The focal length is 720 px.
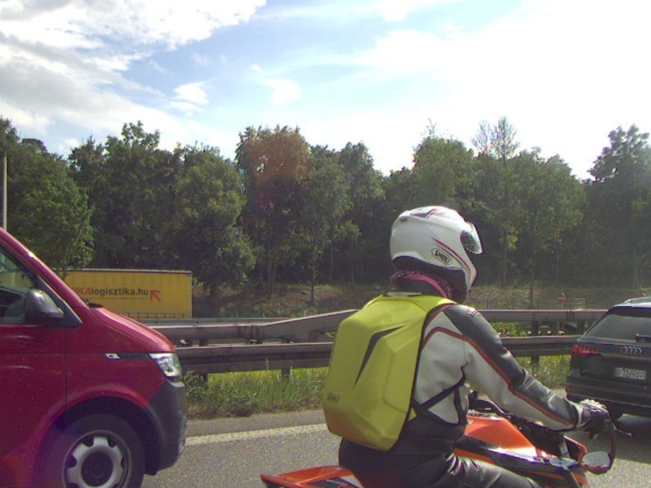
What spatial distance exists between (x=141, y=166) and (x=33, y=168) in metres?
10.9

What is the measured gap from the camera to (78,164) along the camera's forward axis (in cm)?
6069

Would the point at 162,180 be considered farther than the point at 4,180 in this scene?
Yes

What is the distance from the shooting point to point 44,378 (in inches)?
157

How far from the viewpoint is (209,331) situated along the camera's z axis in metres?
1.85

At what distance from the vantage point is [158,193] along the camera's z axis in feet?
206

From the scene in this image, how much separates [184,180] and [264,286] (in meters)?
58.1

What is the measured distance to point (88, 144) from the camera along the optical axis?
6271 centimetres

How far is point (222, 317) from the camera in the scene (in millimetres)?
1902

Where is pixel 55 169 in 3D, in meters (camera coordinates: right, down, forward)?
(-21.54, -5.79, 54.88)

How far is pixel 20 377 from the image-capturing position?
12.7ft

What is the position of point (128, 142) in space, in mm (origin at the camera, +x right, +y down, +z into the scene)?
(-17883, -8907, 63270)

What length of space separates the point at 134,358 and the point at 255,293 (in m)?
2.63

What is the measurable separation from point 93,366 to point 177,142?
63066 millimetres

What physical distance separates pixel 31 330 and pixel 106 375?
554 millimetres

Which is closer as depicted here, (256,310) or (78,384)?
(256,310)

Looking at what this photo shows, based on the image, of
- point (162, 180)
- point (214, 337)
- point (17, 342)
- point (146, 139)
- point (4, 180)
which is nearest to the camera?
point (214, 337)

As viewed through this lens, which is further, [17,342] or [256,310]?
[17,342]

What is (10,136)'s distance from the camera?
56854 mm

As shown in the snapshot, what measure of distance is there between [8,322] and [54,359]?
0.36m

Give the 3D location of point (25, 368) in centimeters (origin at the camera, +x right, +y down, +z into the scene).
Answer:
(-172, 69, 387)

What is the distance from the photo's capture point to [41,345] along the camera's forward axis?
155 inches

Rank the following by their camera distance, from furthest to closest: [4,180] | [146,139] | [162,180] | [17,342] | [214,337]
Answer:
[146,139], [162,180], [4,180], [17,342], [214,337]
